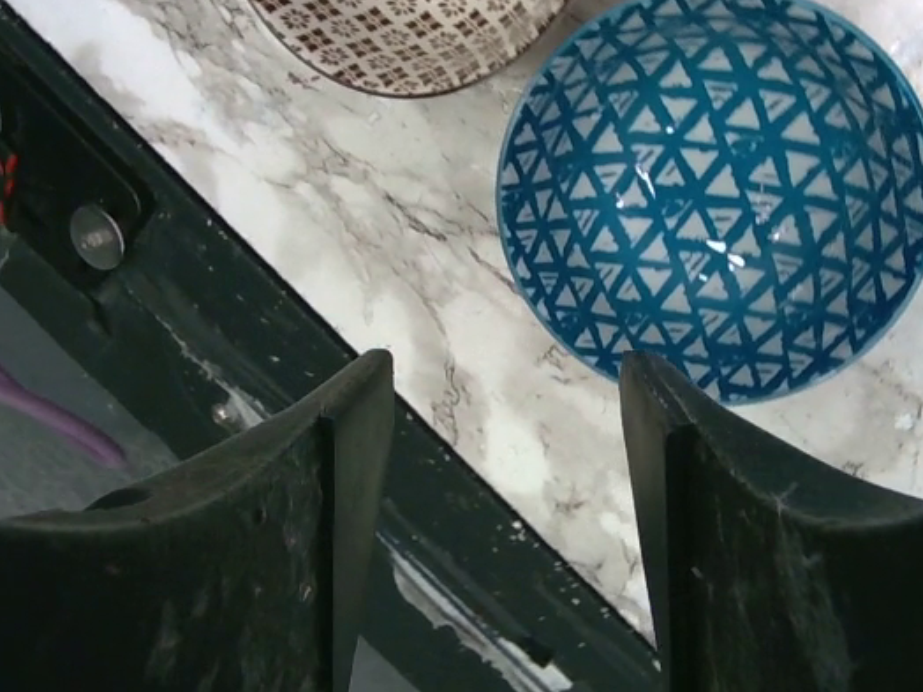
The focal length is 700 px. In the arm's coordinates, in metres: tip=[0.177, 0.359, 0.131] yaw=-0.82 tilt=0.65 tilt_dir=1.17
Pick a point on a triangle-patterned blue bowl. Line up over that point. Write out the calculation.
Triangle-patterned blue bowl: pixel (717, 175)
Spot straight below the gripper: (590, 255)
Error right in the picture ~ 0.039 m
Error up in the picture ~ 0.025 m
Picture right, in the arm's axes = (cos(yaw), sin(yaw)) = (cos(-0.82), sin(-0.82)) = (0.682, -0.731)
Picture up, in the arm's axes = (-sin(yaw), cos(yaw)) = (0.731, 0.682)
Move = error right * picture right + error up * picture up = 0.039 * (0.682, -0.731) + 0.025 * (0.731, 0.682) = (0.045, -0.011) m
Target = tip + move = (0.177, 0.359) + (0.045, -0.011) = (0.222, 0.348) m
Distance to move = sqrt(0.045**2 + (-0.011)**2) = 0.046 m
Lined up already (within 0.02 m)? 0.046 >= 0.02, so no
